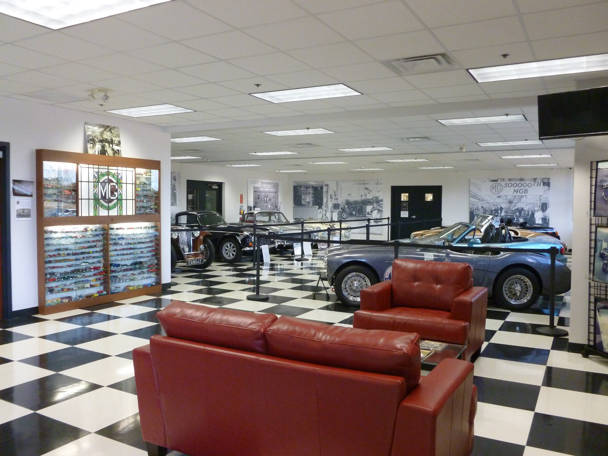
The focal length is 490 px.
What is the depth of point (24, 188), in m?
6.33
